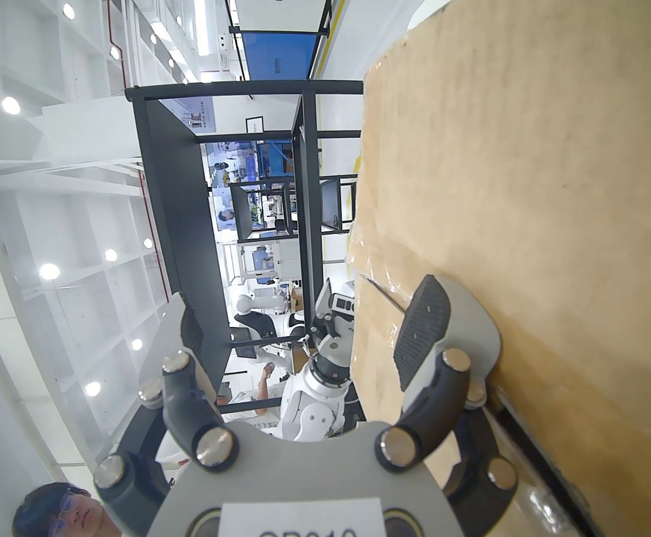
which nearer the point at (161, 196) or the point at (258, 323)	The point at (161, 196).
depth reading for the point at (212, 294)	0.75m.
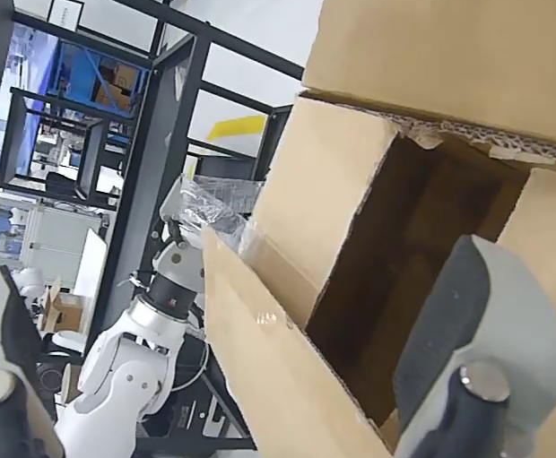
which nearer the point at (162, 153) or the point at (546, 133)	The point at (546, 133).
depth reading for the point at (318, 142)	0.32m.
